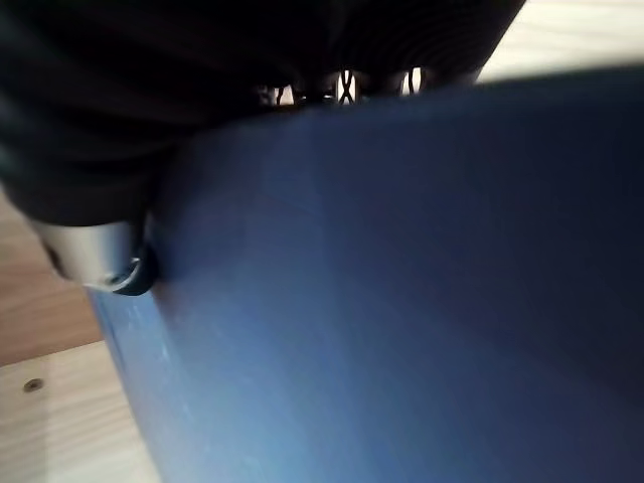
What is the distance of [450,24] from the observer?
5.9 centimetres

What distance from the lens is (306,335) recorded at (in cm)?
6.7

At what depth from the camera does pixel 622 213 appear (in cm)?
3.3

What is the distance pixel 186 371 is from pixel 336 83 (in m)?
0.099

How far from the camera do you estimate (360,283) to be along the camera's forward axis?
0.180ft

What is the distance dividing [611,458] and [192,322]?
3.64 inches

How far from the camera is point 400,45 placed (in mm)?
61

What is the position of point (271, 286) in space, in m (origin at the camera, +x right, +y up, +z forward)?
(-0.008, -0.006, 0.069)

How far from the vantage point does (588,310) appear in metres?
0.037

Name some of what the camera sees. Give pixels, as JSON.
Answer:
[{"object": "blue folder", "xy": [403, 301]}, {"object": "cabinet", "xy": [50, 424]}]

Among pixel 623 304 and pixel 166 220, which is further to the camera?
pixel 166 220

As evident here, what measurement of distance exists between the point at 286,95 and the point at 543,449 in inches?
2.94

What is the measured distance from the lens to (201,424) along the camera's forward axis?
4.57 inches

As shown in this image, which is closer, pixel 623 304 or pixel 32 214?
pixel 623 304

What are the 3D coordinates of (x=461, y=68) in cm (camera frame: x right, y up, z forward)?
(3.3, 4.0, 6.9)

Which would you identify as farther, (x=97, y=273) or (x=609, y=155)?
(x=97, y=273)

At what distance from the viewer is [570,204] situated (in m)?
0.036

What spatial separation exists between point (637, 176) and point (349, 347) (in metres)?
0.046
